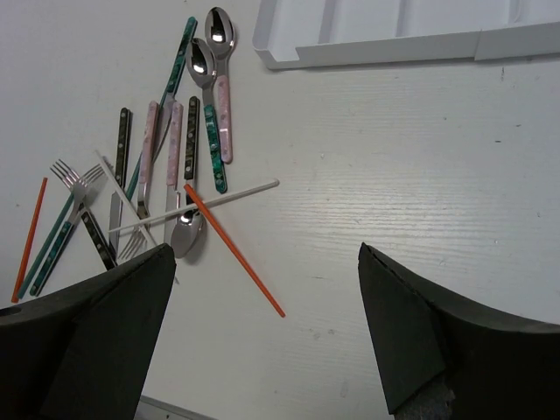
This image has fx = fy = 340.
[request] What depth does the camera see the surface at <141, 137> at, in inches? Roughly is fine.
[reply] 19 inches
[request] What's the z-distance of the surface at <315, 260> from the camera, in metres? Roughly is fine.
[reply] 0.35 metres
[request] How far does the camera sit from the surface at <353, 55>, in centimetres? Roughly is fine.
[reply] 36 centimetres
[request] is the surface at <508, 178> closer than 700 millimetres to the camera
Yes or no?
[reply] yes
